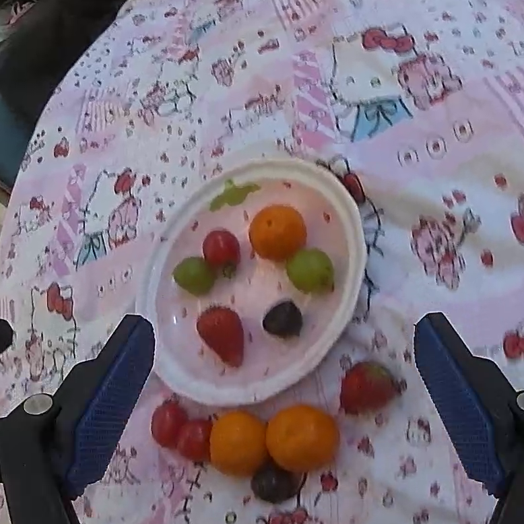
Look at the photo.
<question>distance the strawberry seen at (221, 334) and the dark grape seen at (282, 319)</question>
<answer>2 in or so.</answer>
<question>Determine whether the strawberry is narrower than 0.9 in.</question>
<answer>No.</answer>
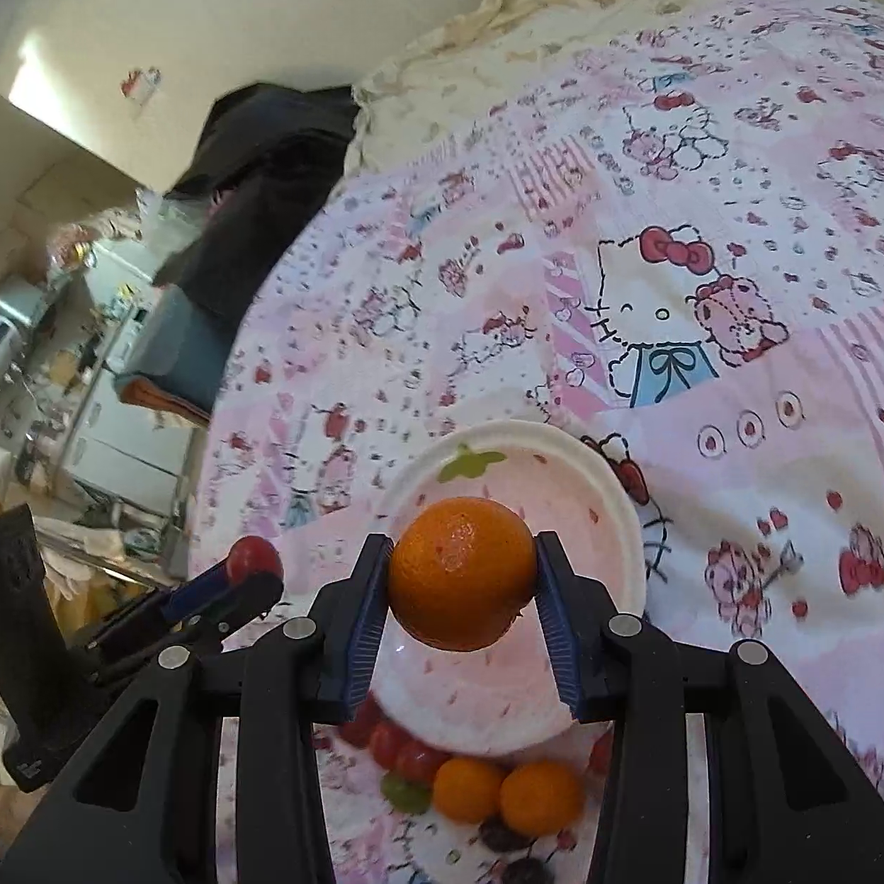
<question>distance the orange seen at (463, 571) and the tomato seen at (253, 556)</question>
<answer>5 in or so.</answer>
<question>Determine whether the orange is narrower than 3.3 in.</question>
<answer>Yes.</answer>
